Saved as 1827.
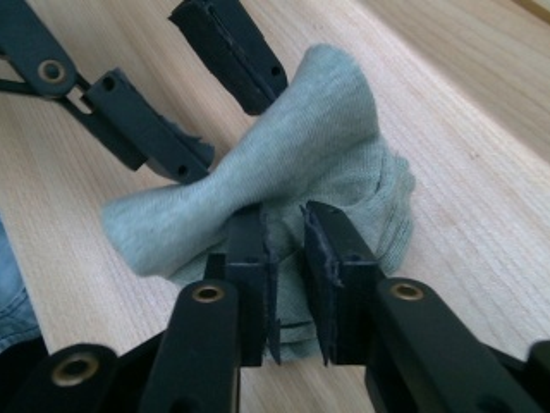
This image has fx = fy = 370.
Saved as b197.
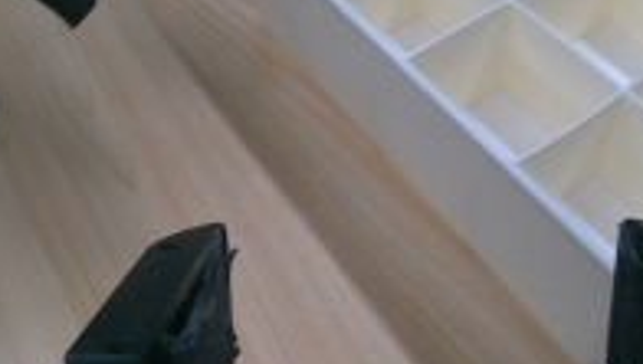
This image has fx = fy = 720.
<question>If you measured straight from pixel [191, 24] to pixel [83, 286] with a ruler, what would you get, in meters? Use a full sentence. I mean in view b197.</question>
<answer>The segment joining pixel [191, 24] and pixel [83, 286] has a length of 0.141 m.</answer>
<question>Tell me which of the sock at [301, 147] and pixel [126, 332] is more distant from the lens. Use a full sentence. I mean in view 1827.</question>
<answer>Of the pair the sock at [301, 147] and pixel [126, 332], the one farther out is pixel [126, 332].</answer>
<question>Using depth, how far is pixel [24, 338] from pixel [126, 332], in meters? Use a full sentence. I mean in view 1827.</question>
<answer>Taking depth into account, pixel [24, 338] and pixel [126, 332] are 0.164 m apart.</answer>
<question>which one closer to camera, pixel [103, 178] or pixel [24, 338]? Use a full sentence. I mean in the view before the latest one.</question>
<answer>Weighing pixel [103, 178] against pixel [24, 338] for camera distance, the nearer is pixel [103, 178].</answer>
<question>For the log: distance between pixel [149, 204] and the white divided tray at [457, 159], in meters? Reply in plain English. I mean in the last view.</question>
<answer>Straight-line distance, pixel [149, 204] to the white divided tray at [457, 159]: 0.136 m.</answer>
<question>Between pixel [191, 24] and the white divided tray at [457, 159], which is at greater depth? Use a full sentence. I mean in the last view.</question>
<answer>Of pixel [191, 24] and the white divided tray at [457, 159], the more distant from the viewpoint is pixel [191, 24].</answer>
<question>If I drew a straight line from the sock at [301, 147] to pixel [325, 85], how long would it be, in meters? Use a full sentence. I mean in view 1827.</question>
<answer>Pixel [325, 85] lies at a distance from the sock at [301, 147] of about 0.014 m.</answer>
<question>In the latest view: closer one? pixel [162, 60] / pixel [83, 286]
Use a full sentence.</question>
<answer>Between pixel [162, 60] and pixel [83, 286], the one more in the foreground is pixel [83, 286].</answer>
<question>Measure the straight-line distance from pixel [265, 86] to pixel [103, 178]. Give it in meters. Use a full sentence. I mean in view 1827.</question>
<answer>Pixel [103, 178] lies at a distance from pixel [265, 86] of about 0.080 m.</answer>
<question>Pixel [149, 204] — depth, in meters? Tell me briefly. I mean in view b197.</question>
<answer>Pixel [149, 204] sits 0.295 m from the camera.</answer>
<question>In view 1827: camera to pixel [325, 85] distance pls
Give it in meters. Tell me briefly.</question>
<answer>The camera depth at pixel [325, 85] is 0.081 m.</answer>
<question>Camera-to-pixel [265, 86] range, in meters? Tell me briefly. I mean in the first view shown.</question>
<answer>In camera coordinates, pixel [265, 86] has a depth of 0.108 m.</answer>
